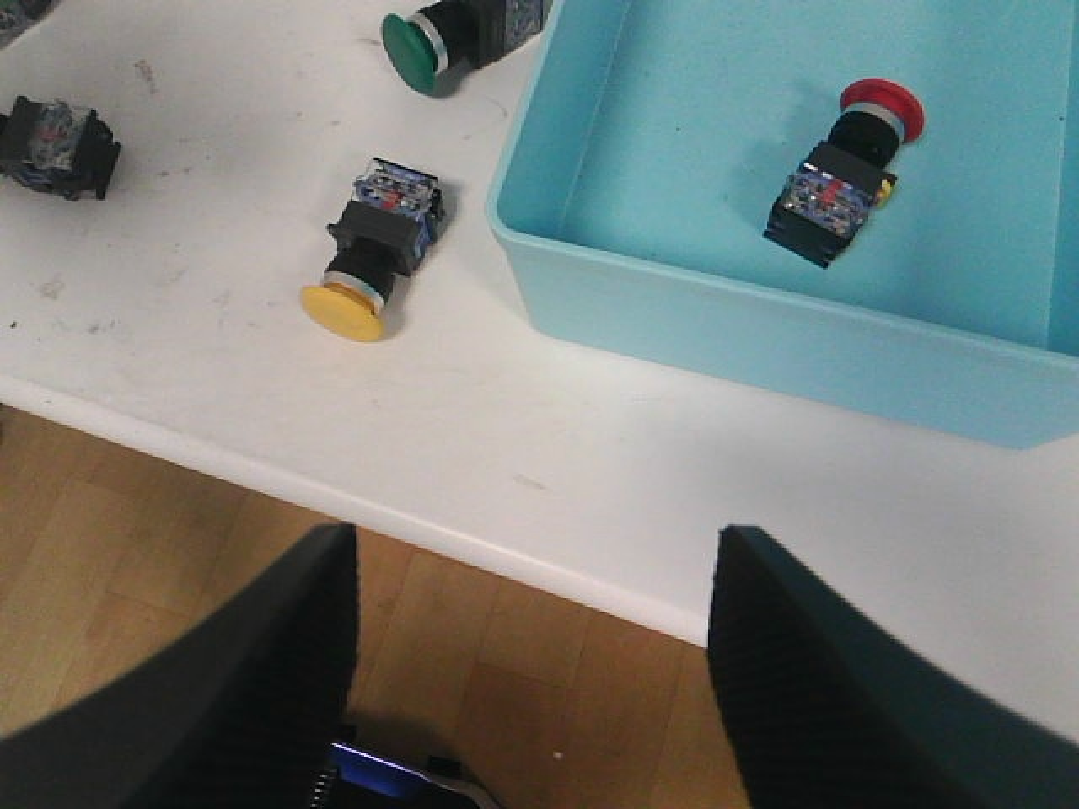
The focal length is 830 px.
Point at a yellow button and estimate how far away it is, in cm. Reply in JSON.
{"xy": [334, 307], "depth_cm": 35.2}
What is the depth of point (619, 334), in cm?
34.4
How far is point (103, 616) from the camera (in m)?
1.057
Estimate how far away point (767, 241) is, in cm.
38.0
